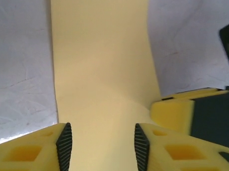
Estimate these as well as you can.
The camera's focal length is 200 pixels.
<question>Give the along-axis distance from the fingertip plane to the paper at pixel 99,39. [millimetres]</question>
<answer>87 millimetres from the fingertips.</answer>
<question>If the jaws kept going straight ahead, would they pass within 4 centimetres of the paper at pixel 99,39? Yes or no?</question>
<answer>Yes.</answer>
